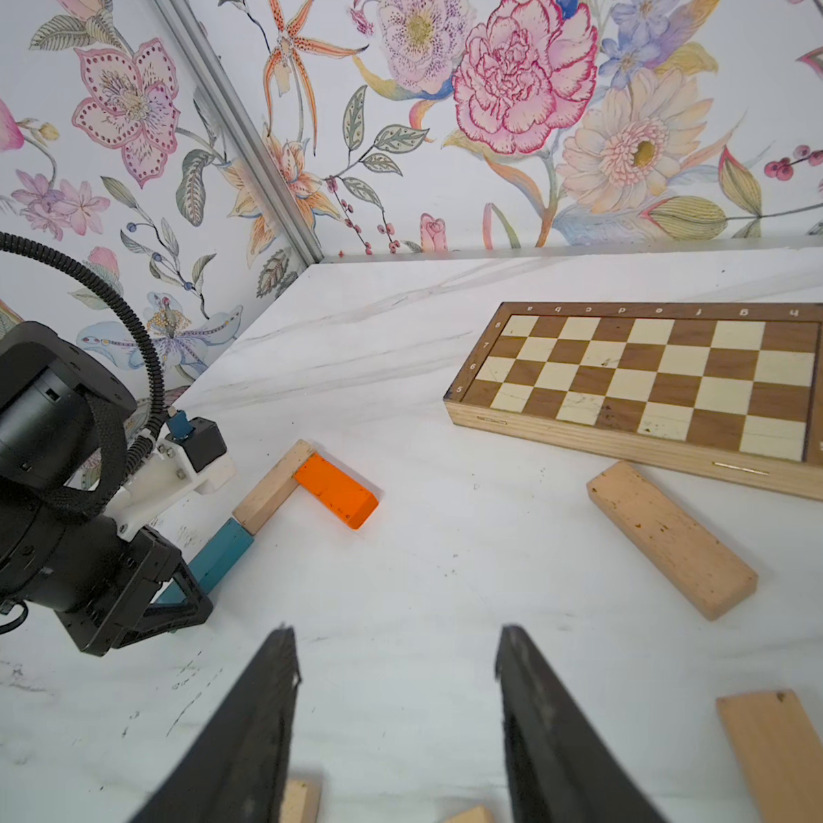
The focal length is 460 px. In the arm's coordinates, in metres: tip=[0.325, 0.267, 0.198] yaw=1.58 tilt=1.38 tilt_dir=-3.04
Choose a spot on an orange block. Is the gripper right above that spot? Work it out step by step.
Orange block: at (334, 492)
Going straight down, the gripper lands: below the image
Offset right in the image ~ -0.129 m
Offset up in the image ~ 0.211 m
Image right, in the arm's axes = (cos(yaw), sin(yaw)) = (cos(1.58), sin(1.58)) = (-0.009, 1.000)
Image up, in the arm's axes = (-sin(yaw), cos(yaw)) = (-1.000, -0.009)
Move = offset right * image right + offset up * image up = -0.129 * (-0.009, 1.000) + 0.211 * (-1.000, -0.009) = (-0.210, -0.131) m
New position = tip + move = (0.325, 0.267) + (-0.210, -0.131) = (0.115, 0.136) m
Distance to move = sqrt((-0.210)**2 + (-0.131)**2) = 0.248 m
Lined up (within 0.02 m)? 0.248 >= 0.02, so no
